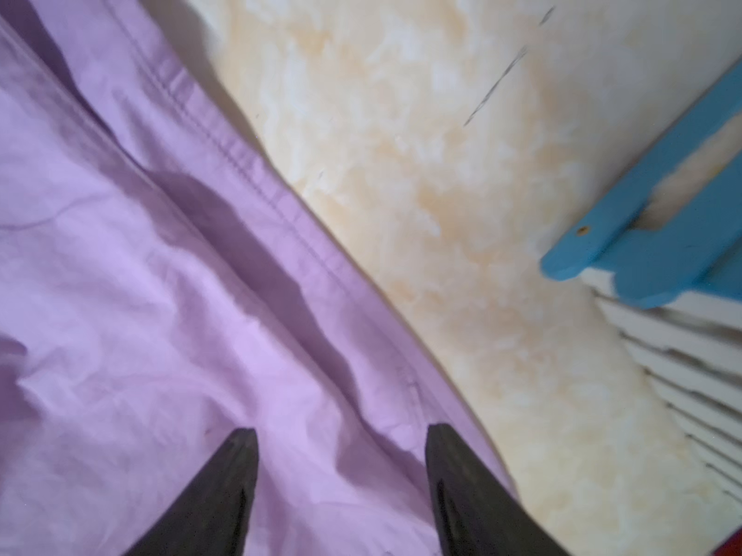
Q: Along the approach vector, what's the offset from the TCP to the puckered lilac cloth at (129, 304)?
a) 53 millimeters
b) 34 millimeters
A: a) 53 millimeters
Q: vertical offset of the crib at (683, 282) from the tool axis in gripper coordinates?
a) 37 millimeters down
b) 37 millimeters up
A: b) 37 millimeters up
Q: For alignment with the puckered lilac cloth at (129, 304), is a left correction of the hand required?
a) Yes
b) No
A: a) Yes
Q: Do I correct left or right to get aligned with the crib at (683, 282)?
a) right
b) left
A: a) right
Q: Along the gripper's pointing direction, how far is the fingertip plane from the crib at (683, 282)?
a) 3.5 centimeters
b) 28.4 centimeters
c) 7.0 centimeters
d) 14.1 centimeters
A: a) 3.5 centimeters
